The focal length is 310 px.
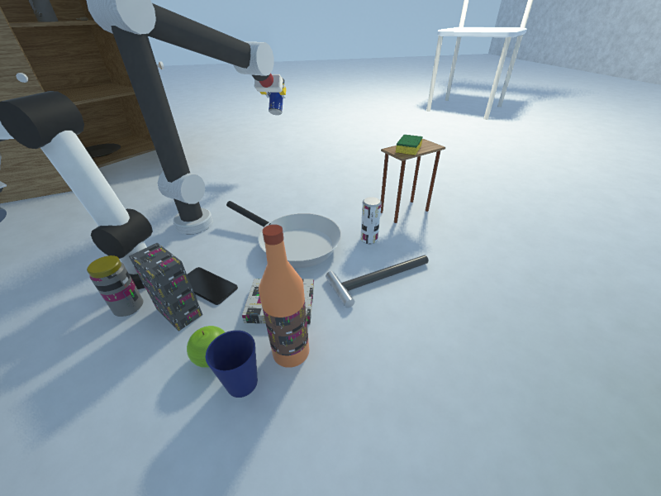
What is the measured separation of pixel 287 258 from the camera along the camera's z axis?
87.5cm

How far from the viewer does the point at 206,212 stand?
1.021 metres

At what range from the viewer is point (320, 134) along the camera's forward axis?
1773 mm

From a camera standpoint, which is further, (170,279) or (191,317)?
(191,317)

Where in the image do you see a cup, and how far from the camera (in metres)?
[231,357], 0.580 metres

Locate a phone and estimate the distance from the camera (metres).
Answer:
(211, 286), 0.783 metres

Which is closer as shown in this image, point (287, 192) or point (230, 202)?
point (230, 202)

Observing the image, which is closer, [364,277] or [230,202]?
[364,277]

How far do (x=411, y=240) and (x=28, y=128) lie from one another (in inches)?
35.54

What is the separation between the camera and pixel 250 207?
1113mm

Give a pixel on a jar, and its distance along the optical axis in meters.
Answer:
[115, 285], 0.664 meters

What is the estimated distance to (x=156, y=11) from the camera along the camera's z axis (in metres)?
0.708

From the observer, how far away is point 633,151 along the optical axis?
58.79 inches

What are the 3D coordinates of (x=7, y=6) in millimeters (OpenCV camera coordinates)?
(-1301, -972, 1245)

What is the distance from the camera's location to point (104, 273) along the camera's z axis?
0.641m

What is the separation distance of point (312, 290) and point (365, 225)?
26.4 cm

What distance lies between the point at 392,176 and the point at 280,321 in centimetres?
95.7

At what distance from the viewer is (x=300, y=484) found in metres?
0.459

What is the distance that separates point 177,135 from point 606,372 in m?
1.124

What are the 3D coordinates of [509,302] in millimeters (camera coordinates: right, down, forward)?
(425, 131, 736)

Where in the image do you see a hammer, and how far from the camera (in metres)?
(369,279), 0.778 metres
